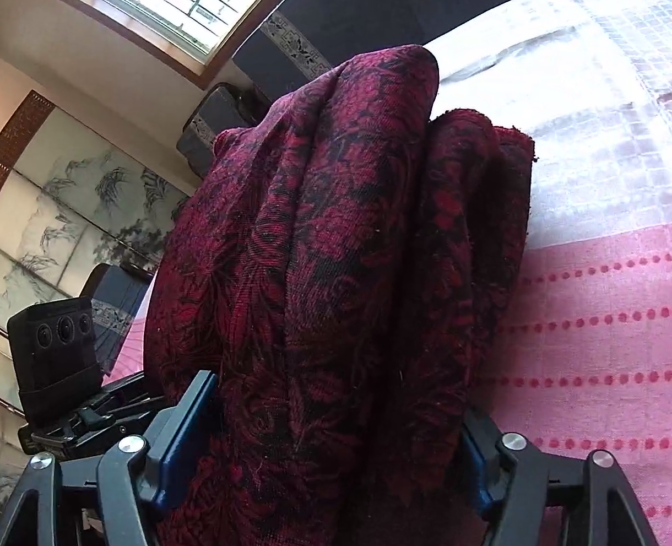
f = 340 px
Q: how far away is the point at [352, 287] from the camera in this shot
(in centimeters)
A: 7.6
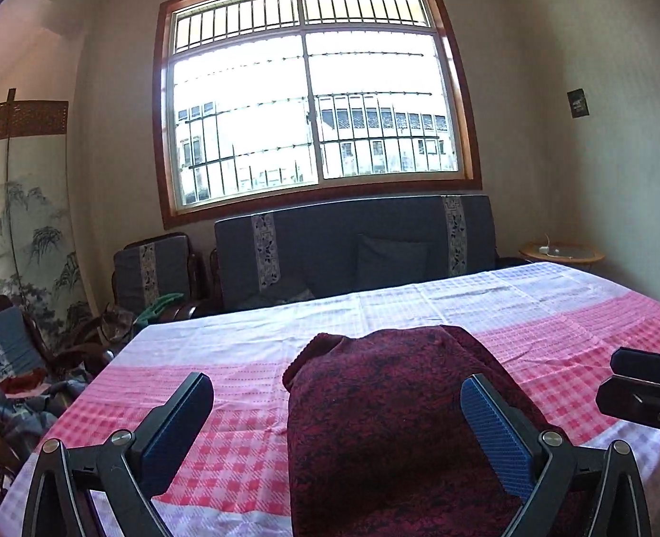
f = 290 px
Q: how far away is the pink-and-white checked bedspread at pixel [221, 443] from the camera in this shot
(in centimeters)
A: 32.8
